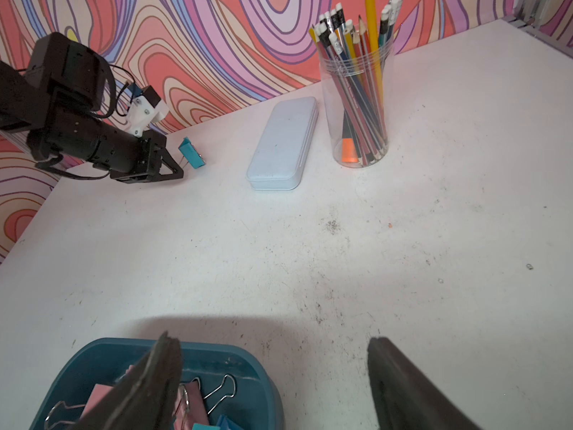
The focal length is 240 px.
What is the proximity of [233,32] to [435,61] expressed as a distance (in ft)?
1.35

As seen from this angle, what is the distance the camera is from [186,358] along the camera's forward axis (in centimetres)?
26.3

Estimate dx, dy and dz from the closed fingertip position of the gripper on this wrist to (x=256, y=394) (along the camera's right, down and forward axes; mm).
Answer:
(-28, 119, 149)

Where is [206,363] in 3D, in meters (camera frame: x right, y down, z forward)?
(-0.090, 0.154, 0.264)

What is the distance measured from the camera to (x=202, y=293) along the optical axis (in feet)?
1.09

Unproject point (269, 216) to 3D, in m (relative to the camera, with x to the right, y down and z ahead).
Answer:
(-0.027, 0.002, 0.375)

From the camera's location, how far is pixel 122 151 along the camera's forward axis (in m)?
0.35

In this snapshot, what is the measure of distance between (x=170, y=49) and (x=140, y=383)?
0.64m

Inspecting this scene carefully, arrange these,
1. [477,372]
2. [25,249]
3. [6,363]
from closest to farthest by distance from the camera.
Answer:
[477,372] < [6,363] < [25,249]

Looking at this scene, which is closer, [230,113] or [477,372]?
[477,372]

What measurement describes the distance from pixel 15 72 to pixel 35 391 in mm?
379

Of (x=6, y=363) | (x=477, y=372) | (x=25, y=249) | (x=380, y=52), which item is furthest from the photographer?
(x=25, y=249)

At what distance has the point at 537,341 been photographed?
0.696 feet

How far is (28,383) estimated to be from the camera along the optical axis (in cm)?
32.7

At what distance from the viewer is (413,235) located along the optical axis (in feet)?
0.96

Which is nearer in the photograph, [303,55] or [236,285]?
[236,285]

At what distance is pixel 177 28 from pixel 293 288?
0.55 metres

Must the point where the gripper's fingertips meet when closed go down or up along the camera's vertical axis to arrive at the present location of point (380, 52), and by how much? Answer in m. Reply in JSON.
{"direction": "up", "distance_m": 0.214}

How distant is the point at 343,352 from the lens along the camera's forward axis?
24.6 cm

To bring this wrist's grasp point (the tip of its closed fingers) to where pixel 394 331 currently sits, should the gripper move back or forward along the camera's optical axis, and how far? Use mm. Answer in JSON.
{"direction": "forward", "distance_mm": 149}

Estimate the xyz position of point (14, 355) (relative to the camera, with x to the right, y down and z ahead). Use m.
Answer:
(-0.428, 0.207, 0.362)

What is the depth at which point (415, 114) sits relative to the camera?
1.338 ft

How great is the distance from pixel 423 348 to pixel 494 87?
396 mm

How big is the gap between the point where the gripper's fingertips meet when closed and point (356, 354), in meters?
0.18

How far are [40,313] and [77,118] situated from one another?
1.076 ft

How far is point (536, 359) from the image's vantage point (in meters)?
0.21

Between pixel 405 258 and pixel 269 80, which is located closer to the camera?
pixel 405 258
